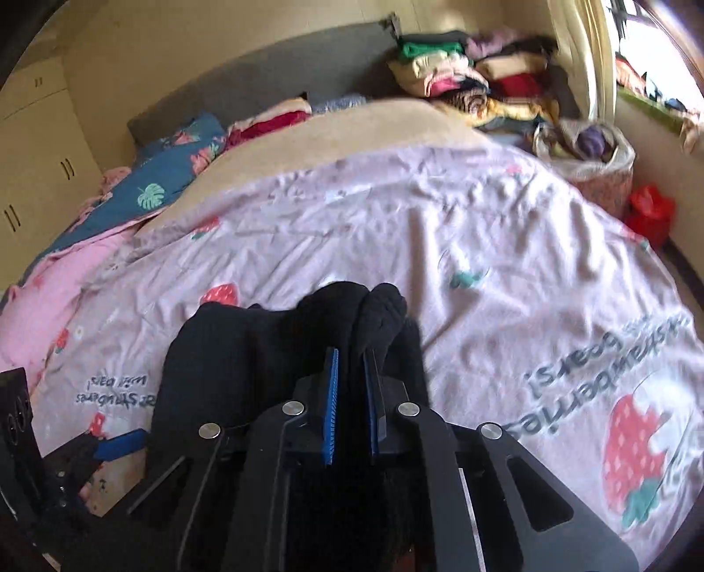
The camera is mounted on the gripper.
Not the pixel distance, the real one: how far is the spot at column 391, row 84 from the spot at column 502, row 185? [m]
The Euclidean distance from the spot at column 391, row 84 to the spot at column 502, row 185 measures 1.547 m.
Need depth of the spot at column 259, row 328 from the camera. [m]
Seen from the camera, the spot at column 259, row 328 lies at a depth of 0.210 m.
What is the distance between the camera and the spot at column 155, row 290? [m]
The scene depth at the spot at column 155, row 290 is 0.378 m.
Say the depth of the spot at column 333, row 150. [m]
The distance from the camera to the spot at column 333, row 150 is 0.689 m.
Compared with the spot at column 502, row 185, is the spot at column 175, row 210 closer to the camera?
no
